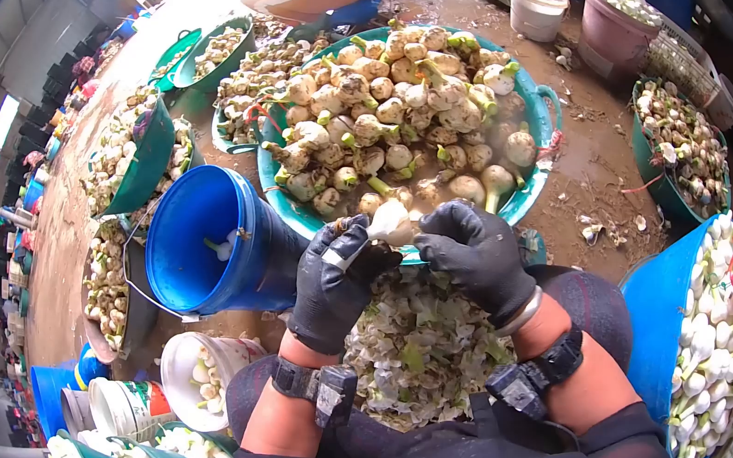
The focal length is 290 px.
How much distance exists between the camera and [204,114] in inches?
51.31

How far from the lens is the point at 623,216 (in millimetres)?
686

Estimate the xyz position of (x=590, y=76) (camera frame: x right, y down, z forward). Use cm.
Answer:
(106.7, -74.4, 89.6)

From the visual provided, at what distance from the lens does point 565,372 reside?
7.09 inches

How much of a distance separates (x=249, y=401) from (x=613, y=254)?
993 mm

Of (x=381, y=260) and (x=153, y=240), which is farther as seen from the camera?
(x=153, y=240)

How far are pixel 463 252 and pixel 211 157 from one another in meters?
1.228

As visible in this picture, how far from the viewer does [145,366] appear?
35.20 inches

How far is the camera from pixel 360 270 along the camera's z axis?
0.985ft

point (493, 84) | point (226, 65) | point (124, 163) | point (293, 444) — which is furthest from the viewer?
point (226, 65)

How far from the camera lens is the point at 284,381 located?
24.6 cm

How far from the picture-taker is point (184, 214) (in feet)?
2.057

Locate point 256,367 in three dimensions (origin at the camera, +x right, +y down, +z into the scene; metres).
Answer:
(-0.160, 0.200, 0.357)

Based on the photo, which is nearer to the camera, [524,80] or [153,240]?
[524,80]

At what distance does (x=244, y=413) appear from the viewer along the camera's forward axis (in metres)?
0.286

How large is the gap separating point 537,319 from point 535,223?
63.0cm

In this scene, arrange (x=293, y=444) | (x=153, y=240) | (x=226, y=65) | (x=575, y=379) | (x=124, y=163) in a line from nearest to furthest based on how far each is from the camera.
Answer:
(x=575, y=379) < (x=293, y=444) < (x=153, y=240) < (x=124, y=163) < (x=226, y=65)

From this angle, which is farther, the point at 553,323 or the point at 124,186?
the point at 124,186

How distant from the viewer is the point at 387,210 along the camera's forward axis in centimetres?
28.8

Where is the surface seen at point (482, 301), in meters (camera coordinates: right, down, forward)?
(0.097, 0.060, 0.218)

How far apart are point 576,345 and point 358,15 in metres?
1.237

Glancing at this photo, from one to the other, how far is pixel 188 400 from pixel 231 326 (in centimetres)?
30.7

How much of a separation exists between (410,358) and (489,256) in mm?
372
